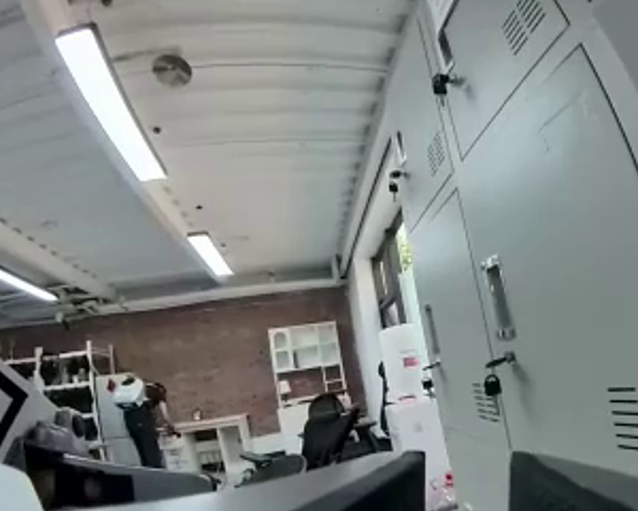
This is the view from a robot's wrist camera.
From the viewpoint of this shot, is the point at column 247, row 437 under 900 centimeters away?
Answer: Yes.
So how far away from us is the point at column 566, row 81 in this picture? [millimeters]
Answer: That's 230 millimeters.
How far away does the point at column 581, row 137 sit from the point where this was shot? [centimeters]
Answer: It's about 21.6 centimeters away.
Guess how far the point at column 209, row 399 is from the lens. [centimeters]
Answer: Estimated at 436.1 centimeters.
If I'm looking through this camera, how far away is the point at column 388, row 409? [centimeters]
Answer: That's 180.3 centimeters.
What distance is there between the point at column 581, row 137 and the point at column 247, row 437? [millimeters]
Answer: Around 4740 millimeters.
